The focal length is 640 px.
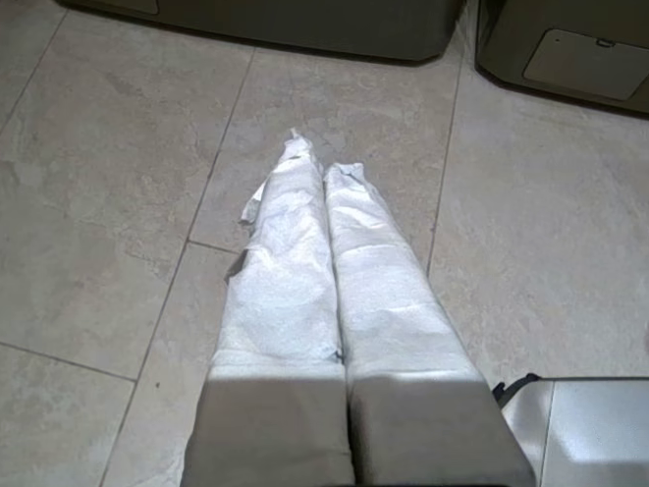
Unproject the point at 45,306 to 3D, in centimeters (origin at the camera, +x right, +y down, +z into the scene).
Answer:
(-40.3, 9.1, 89.4)

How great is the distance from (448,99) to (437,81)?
0.04 metres

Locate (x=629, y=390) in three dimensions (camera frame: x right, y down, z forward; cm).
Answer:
(28.2, 13.6, 63.2)

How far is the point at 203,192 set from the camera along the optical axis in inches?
38.98

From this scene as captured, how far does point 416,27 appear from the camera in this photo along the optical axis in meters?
1.02

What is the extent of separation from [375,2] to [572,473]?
705 mm

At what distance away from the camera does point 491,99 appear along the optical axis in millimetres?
1099

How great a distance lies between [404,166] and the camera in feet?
3.39

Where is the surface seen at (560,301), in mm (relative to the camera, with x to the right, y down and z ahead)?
(331, 81, 952)

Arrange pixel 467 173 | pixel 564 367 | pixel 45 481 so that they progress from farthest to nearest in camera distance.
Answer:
pixel 467 173, pixel 564 367, pixel 45 481

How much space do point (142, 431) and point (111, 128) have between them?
1.626 ft

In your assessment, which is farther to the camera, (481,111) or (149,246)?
(481,111)

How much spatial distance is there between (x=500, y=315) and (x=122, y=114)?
2.218 feet

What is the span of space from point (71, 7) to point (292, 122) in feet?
1.61

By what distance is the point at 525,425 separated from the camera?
608 mm

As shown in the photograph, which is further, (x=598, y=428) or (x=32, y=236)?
(x=32, y=236)

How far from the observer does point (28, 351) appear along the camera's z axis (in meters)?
0.87

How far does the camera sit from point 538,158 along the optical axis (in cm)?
105.3

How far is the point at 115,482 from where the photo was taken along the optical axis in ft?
2.65

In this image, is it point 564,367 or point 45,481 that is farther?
point 564,367

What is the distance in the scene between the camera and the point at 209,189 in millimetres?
994

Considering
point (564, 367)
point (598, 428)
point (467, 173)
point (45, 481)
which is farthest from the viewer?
point (467, 173)

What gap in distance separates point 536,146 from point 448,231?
8.68 inches
